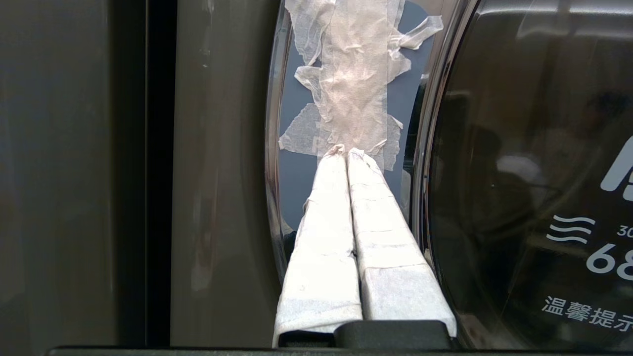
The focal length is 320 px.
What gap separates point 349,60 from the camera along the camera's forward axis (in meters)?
0.176

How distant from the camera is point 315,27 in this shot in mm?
173

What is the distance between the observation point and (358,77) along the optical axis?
0.583 ft

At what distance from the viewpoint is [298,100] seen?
0.183 metres

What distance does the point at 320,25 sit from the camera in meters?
0.172

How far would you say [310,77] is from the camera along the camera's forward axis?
0.180m

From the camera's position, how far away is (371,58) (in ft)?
0.573
